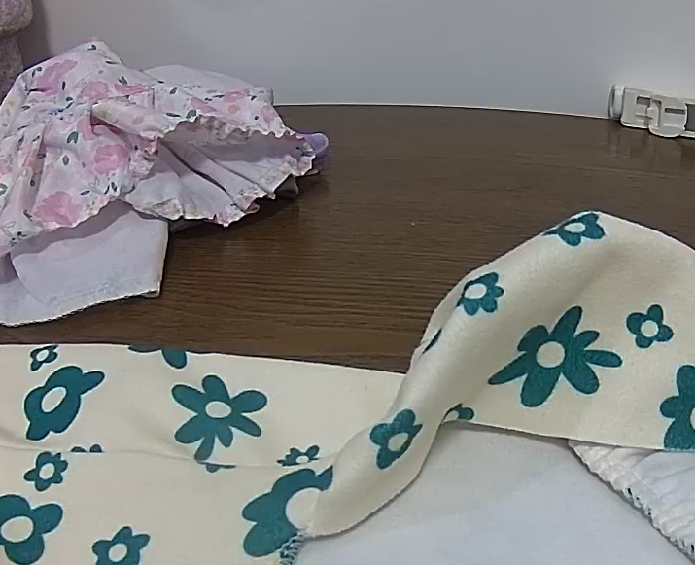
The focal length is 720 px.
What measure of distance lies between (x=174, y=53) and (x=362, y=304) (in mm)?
418

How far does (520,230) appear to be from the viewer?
0.34 metres

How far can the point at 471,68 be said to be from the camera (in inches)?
22.08

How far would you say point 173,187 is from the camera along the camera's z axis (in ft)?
1.11

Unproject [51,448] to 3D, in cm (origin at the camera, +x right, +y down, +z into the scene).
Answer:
(-8.9, 4.6, 20.1)

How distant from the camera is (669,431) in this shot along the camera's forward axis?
183 mm

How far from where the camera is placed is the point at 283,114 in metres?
0.56

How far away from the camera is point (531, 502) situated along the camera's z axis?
17.5 centimetres

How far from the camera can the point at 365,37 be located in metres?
0.57

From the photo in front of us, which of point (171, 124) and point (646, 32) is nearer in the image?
point (171, 124)

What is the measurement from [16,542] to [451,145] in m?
0.37

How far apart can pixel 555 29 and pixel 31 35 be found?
460mm

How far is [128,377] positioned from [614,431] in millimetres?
146

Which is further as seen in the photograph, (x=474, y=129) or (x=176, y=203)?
(x=474, y=129)

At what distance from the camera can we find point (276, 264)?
0.32m

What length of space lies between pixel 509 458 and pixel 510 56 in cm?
43.7

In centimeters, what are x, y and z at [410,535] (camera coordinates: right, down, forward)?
(1.5, 5.9, 16.4)

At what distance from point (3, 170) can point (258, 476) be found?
9.62 inches

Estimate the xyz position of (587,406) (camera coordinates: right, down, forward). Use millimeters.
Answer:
(65, 32, 187)

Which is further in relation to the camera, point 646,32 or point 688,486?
point 646,32

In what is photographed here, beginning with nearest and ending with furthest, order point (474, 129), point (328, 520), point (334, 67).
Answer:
point (328, 520), point (474, 129), point (334, 67)

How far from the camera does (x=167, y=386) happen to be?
0.22 metres

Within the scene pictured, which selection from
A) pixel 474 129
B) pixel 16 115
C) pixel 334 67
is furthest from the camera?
pixel 334 67
